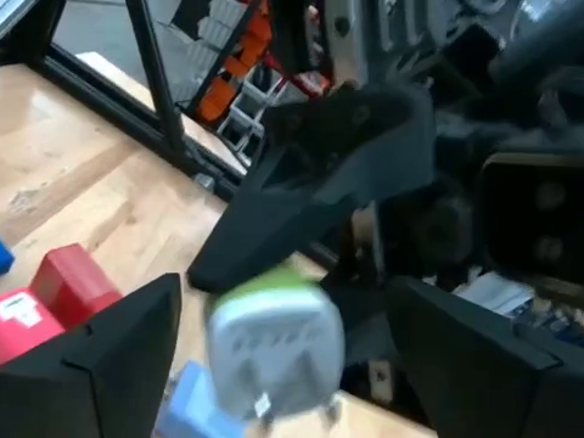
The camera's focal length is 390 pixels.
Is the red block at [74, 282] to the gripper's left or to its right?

left

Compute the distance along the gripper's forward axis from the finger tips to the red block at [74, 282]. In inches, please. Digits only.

4.7

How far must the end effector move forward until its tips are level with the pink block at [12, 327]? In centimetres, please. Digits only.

8.4

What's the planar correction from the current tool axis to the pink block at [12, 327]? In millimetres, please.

left 139 and down 75

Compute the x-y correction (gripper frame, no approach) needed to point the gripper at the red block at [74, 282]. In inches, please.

left 4.6 and down 2.6

